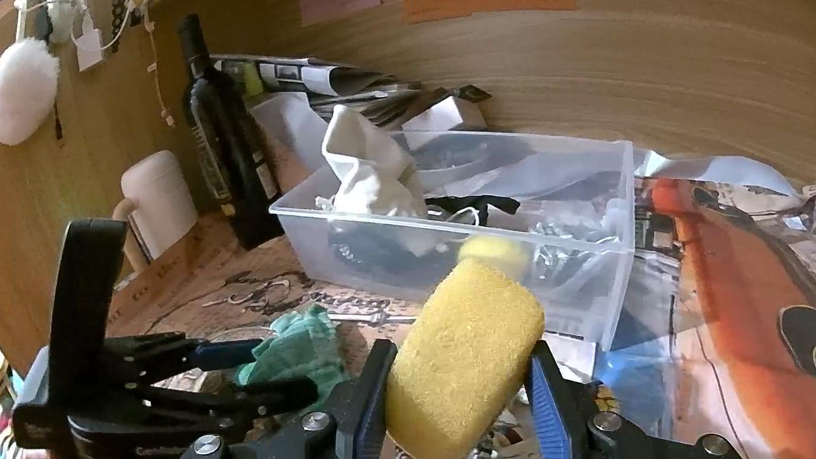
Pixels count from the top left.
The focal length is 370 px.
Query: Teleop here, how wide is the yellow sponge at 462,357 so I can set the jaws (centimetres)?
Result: 3.5 centimetres
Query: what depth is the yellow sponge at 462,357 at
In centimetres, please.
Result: 10.1 centimetres
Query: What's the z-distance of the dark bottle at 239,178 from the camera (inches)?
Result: 13.9 inches
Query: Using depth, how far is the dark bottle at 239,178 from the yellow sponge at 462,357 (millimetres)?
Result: 370 millimetres
